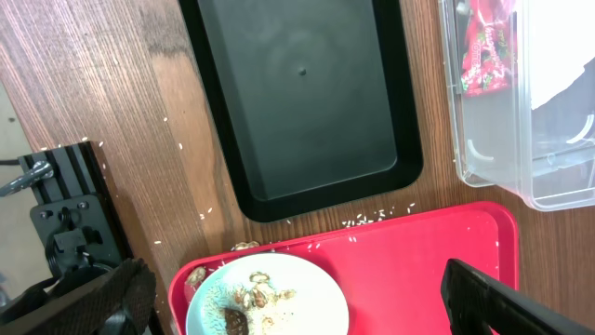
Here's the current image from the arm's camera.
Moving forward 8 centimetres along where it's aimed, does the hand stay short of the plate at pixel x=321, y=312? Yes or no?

Yes

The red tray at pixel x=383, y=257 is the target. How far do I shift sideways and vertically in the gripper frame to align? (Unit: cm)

The alignment correction needed for the red tray at pixel x=383, y=257 in the gripper frame is 10.3 centimetres to the right and 18.3 centimetres down.

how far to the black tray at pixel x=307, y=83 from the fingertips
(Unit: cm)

The fingertips are 25.0 centimetres from the black tray at pixel x=307, y=83.

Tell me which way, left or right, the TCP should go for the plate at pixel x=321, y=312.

Right, I think.

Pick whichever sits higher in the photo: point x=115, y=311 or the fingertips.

In the photo, the fingertips appear higher than point x=115, y=311.

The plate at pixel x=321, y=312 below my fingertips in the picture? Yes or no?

Yes.

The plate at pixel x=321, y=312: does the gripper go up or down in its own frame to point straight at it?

In the tool frame, the vertical direction toward the plate at pixel x=321, y=312 is down.

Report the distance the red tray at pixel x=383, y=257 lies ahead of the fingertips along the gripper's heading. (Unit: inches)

Around 8.2 inches forward.

